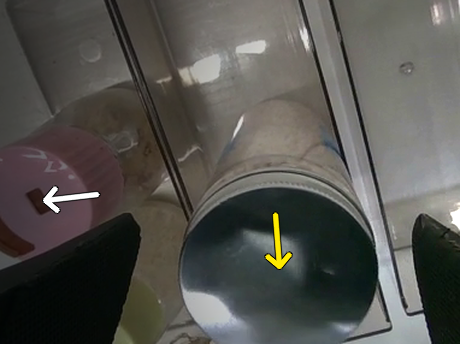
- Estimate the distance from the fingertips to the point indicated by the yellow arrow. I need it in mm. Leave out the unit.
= 22
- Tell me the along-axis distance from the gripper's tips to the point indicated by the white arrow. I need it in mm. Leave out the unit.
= 17
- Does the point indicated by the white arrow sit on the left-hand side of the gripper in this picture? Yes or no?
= Yes
